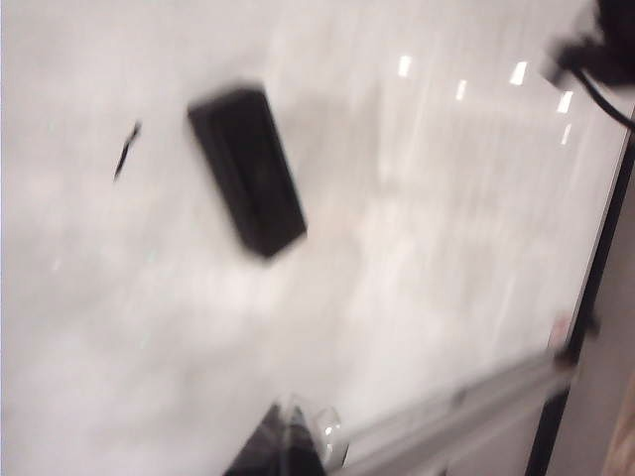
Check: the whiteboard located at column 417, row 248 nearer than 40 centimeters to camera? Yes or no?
No.
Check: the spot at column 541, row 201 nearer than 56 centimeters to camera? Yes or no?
No.
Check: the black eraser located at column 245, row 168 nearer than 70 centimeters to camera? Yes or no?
Yes.
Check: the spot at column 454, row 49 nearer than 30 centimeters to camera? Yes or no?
No.
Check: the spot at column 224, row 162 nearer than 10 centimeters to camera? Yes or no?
No.
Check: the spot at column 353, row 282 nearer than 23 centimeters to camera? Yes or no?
No.
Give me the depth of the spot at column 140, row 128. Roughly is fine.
Maybe 29 centimeters.
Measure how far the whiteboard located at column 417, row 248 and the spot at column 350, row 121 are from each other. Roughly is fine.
Approximately 19 centimeters.
